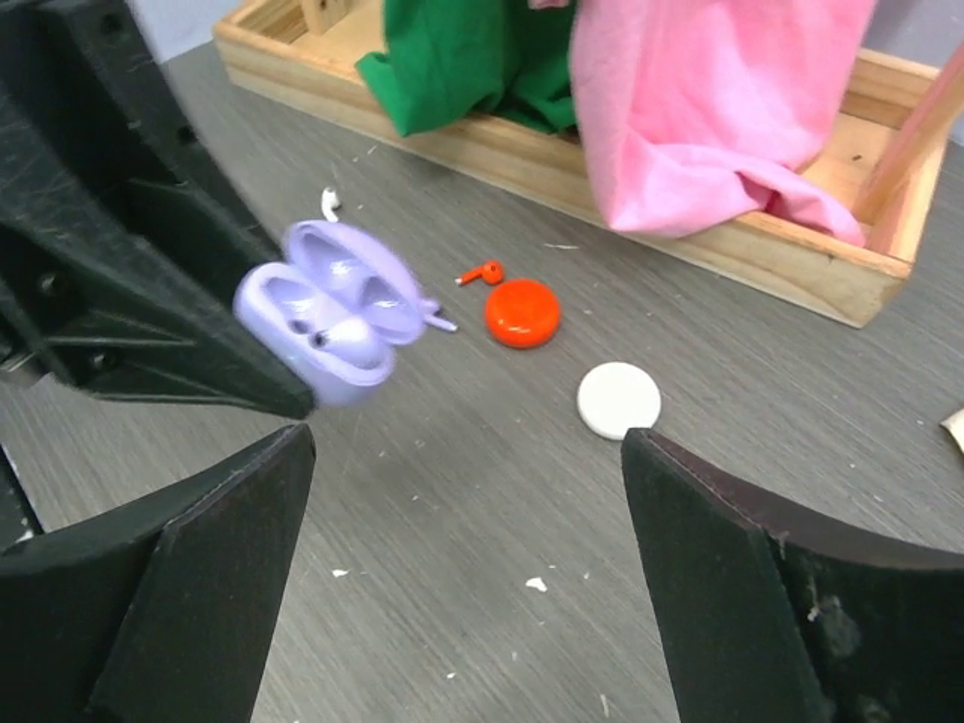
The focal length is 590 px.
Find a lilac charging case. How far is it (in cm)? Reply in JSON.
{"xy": [333, 309], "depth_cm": 17.3}
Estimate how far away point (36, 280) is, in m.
0.163
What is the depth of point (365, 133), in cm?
50.2
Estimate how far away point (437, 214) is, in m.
0.455
